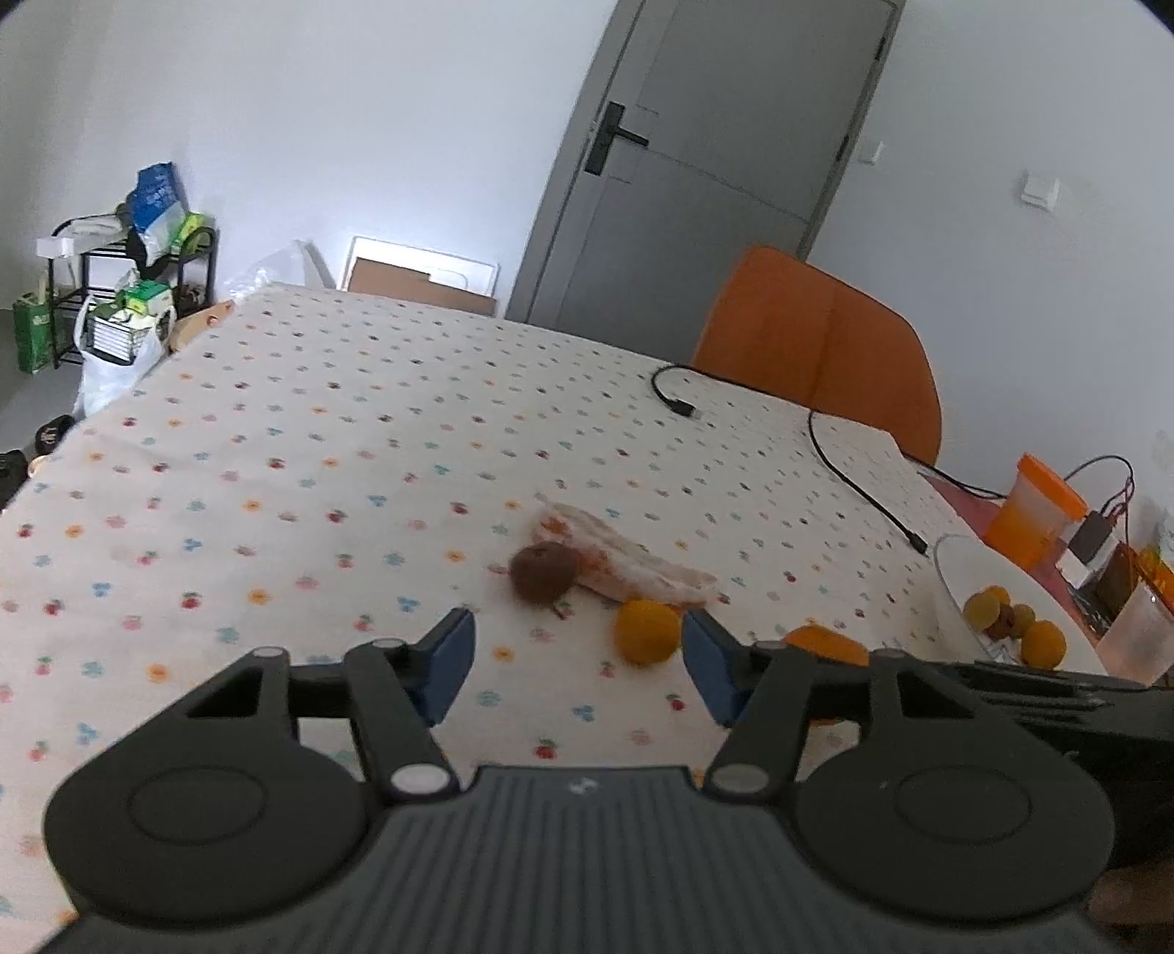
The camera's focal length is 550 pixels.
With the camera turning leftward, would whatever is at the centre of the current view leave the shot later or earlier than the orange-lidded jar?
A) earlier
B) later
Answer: B
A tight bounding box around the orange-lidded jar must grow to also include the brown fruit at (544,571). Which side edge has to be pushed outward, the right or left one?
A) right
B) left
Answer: B
